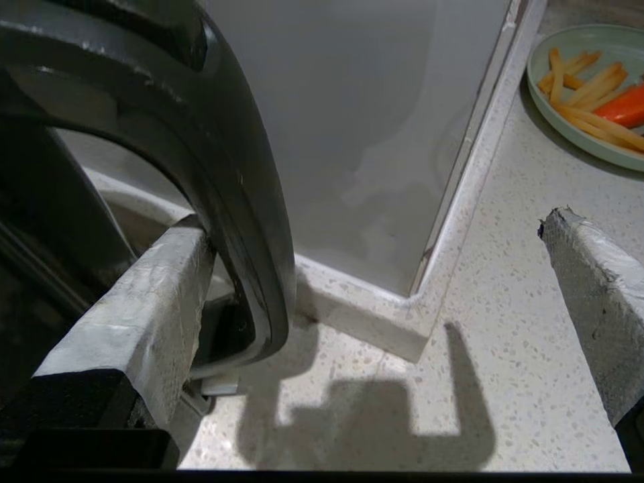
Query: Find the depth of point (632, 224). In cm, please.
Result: It's 31.4 cm away.
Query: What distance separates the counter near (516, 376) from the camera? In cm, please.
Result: It's roughly 25.0 cm from the lens.
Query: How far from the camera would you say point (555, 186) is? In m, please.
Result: Depth: 0.333 m.
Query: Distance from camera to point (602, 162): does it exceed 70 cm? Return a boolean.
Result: False
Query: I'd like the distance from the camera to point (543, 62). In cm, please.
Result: Approximately 39.4 cm.
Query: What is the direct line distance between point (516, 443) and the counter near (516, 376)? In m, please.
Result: Best guess: 0.038 m.
